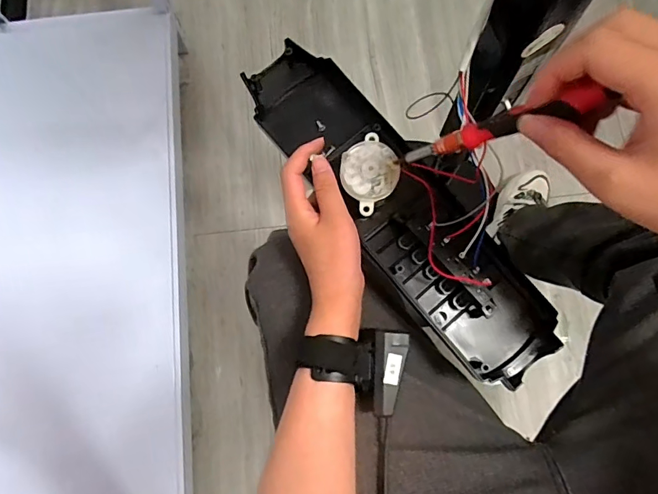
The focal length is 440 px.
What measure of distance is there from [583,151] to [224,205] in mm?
871

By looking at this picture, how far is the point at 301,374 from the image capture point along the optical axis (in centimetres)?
34.8

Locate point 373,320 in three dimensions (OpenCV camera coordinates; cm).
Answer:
(4.2, 6.9, 41.8)

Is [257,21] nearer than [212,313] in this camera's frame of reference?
No

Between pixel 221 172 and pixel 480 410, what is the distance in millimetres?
793

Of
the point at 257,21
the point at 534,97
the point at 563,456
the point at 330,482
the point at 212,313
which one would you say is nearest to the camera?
the point at 534,97

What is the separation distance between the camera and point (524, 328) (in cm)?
39.2

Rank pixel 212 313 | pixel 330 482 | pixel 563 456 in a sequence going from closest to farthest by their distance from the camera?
pixel 330 482 → pixel 563 456 → pixel 212 313

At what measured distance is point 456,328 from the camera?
39.5cm

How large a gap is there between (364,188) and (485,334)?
0.170 meters

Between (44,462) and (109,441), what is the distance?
4.24 inches

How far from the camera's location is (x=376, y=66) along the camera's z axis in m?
1.082

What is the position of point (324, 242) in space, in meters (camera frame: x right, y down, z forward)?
(-0.004, -0.004, 0.358)

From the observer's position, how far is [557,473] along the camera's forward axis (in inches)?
15.03

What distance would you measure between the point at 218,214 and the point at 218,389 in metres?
0.379

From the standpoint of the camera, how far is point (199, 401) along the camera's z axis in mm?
907

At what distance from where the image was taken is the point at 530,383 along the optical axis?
2.925 ft

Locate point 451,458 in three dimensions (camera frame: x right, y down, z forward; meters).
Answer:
(0.106, 0.183, 0.380)

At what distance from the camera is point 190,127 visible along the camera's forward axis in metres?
1.058

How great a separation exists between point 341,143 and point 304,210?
0.274ft

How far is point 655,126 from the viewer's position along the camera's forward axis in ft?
0.625

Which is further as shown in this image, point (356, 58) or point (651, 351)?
point (356, 58)

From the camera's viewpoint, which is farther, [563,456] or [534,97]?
[563,456]
